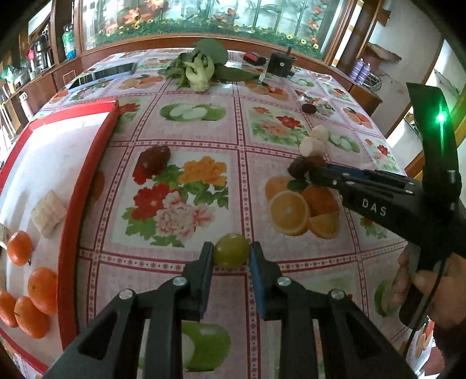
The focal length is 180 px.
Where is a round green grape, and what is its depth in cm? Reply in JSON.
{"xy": [232, 250], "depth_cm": 11.0}
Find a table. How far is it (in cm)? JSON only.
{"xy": [239, 122], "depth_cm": 21.1}
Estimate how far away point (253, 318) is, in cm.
10.7
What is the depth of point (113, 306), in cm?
5.4
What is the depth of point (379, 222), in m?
0.084
